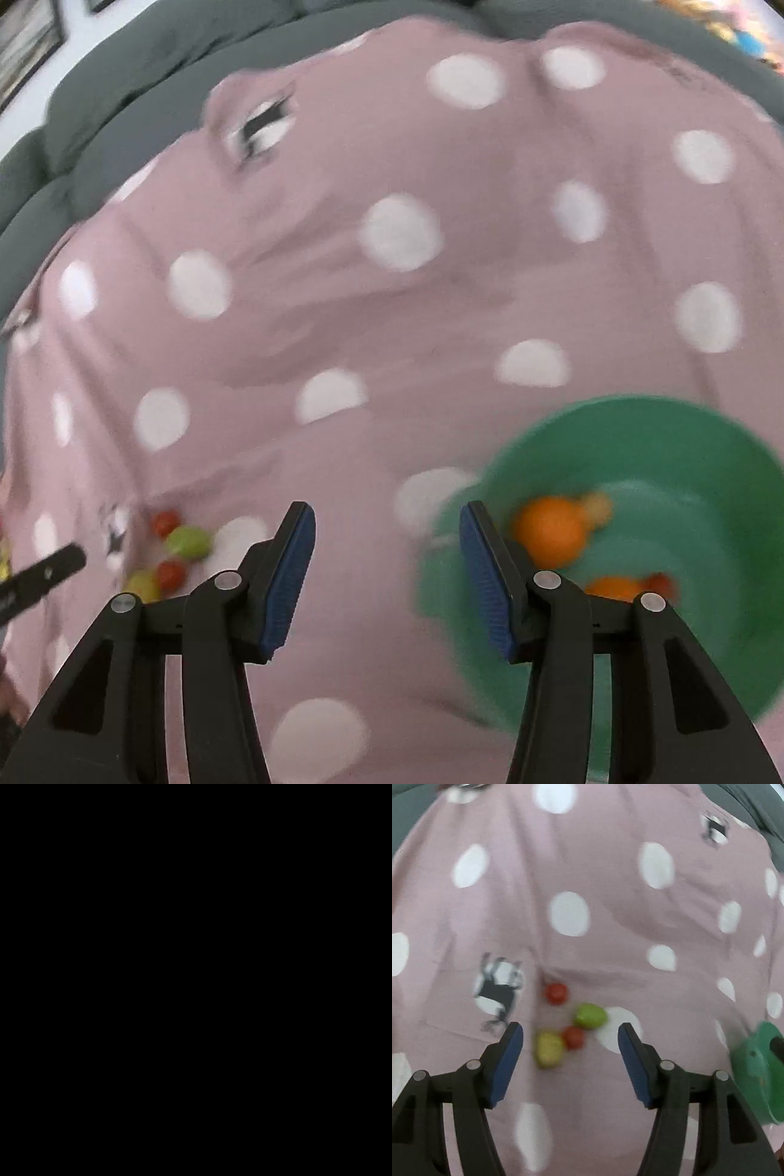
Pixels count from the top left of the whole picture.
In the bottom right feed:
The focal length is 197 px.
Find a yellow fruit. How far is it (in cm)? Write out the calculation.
Pixel: (548, 1049)
Endpoints: (532, 1049), (566, 1049)
Size in the image = 566 − 532 = 34 px
Real size ≈ 3.4 cm
Depth = focal length × real size ÷ size in the image = 197 × 3.4 ÷ 34 = 19.7 cm
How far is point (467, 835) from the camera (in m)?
0.21
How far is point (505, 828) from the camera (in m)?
0.21
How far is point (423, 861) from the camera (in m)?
0.21
